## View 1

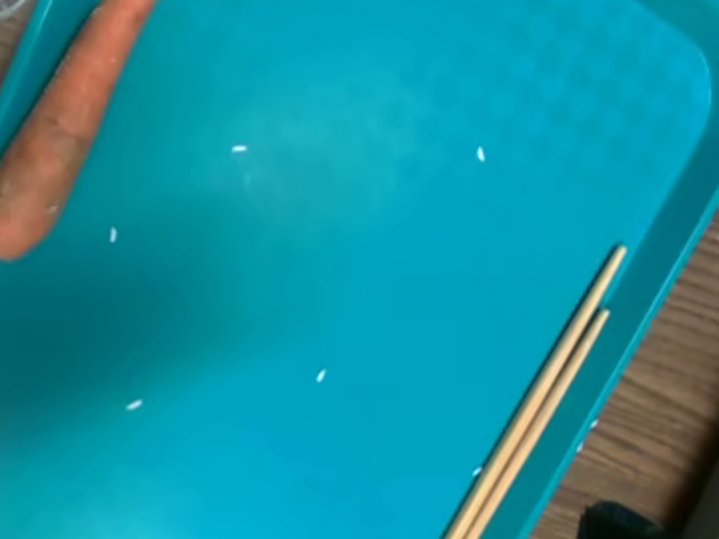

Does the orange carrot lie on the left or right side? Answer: Left
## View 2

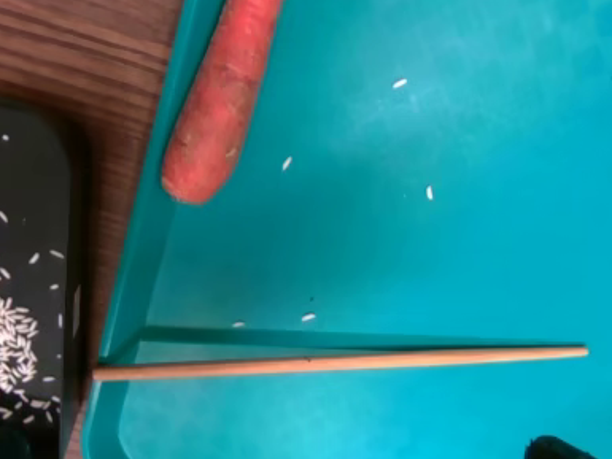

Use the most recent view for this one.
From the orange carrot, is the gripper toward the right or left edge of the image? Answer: Right
